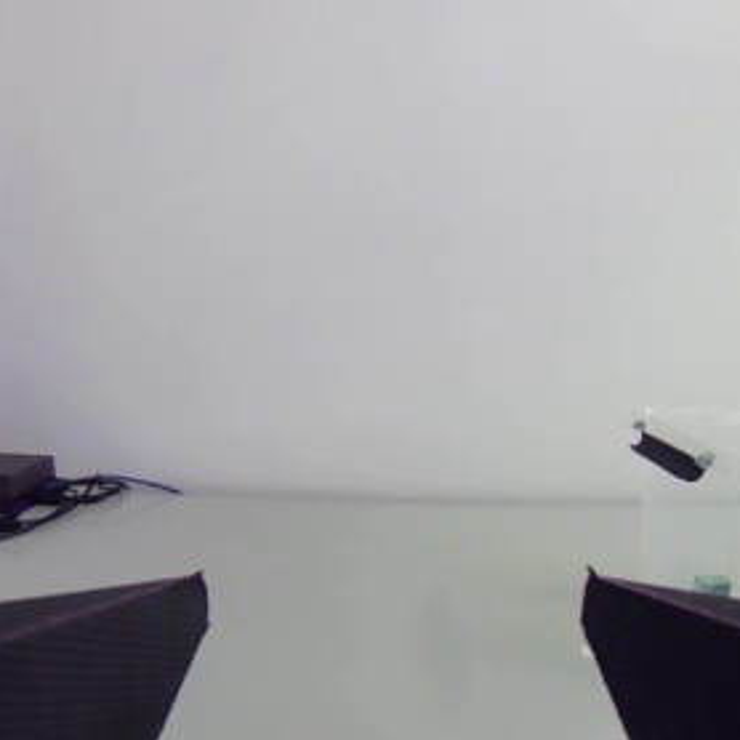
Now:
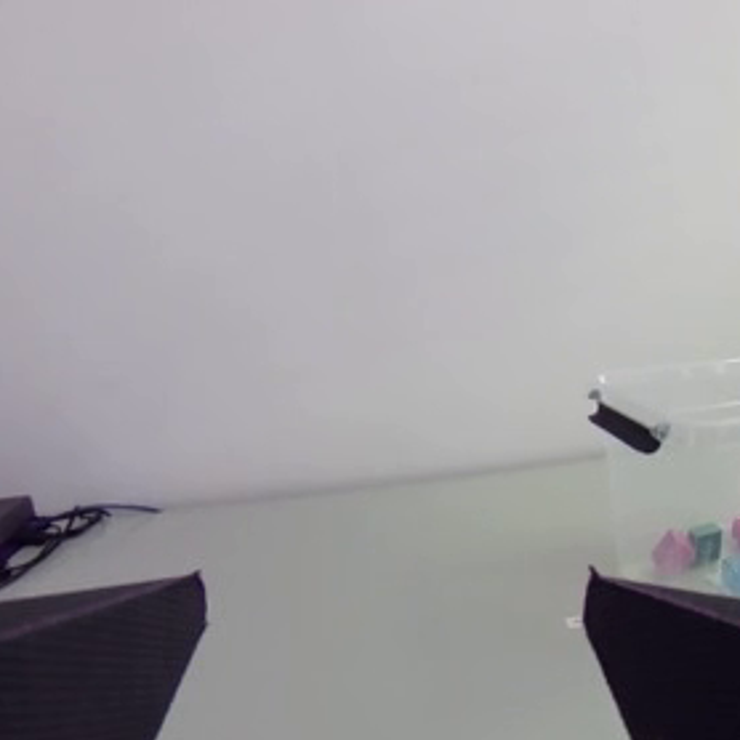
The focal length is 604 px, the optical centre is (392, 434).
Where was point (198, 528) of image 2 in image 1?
[215, 518]
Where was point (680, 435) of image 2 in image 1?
[724, 465]
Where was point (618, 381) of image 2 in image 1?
[663, 415]
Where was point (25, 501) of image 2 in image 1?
[46, 461]
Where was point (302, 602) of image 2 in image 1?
[312, 597]
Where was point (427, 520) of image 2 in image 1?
[448, 538]
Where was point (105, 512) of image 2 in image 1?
[124, 485]
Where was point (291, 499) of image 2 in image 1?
[313, 500]
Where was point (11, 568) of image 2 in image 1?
[22, 521]
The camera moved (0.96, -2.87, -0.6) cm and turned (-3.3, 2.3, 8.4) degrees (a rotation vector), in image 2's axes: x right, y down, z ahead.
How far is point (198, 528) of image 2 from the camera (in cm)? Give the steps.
Match in image 1: (215, 518)
Lens distortion: too large to triangulate
Depth by eye ≈ 73.8 cm
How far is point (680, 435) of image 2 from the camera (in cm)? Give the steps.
Match in image 1: (724, 465)
Lens distortion: too large to triangulate
Depth by eye ≈ 33.9 cm
